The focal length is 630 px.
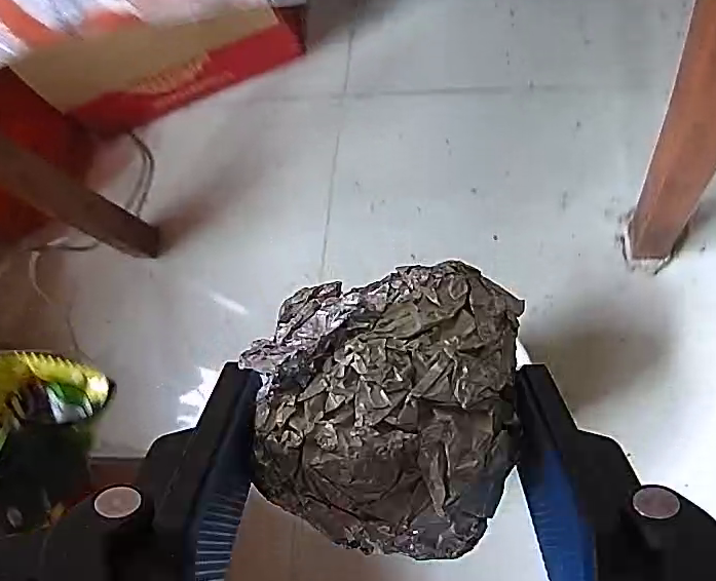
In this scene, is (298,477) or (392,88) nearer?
(298,477)

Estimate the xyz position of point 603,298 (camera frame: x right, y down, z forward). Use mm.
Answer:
(285, 13, 701)

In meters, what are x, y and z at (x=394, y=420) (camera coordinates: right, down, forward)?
(0.006, 0.021, 0.102)

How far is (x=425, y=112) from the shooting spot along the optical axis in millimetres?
822

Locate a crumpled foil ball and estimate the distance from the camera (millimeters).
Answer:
[391,405], 103 millimeters

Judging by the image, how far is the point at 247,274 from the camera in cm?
83.7

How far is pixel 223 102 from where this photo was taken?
920 mm

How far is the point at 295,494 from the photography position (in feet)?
0.35

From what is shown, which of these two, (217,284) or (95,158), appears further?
(95,158)

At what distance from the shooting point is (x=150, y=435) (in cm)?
82.2

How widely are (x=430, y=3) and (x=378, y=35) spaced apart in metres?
0.09

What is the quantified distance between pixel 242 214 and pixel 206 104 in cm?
20.6

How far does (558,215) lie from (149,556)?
729 mm

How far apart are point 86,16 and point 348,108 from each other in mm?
602

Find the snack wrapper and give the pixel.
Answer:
(15, 384)

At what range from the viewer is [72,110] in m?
0.87

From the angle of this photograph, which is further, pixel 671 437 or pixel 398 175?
pixel 398 175

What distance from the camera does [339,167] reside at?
837mm

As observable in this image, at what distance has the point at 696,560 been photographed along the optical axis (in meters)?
0.06
